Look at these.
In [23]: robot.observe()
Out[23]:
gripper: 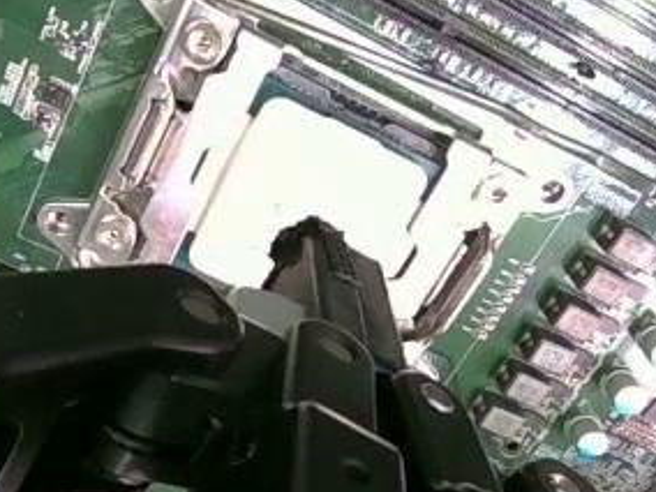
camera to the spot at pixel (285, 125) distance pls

19.1 cm

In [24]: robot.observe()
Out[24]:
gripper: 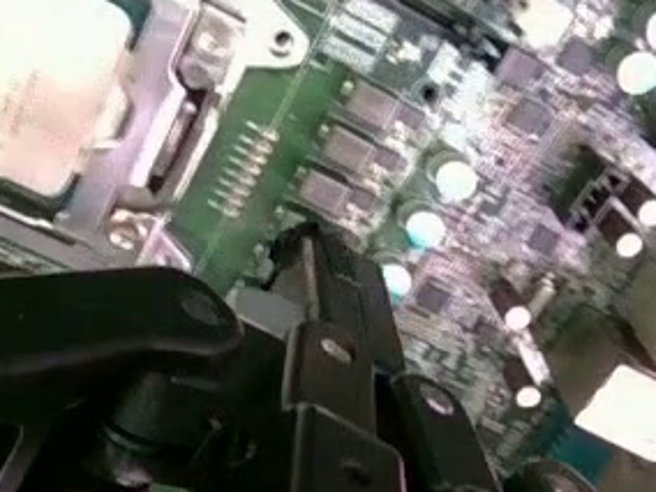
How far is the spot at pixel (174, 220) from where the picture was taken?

20.8 cm

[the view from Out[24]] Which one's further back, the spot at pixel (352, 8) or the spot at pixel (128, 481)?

the spot at pixel (352, 8)

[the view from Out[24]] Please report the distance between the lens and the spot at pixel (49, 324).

9.6 cm

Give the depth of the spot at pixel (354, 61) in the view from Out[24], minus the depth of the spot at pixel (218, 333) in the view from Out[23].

8.5 cm

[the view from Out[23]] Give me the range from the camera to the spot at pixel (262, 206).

19.9 cm

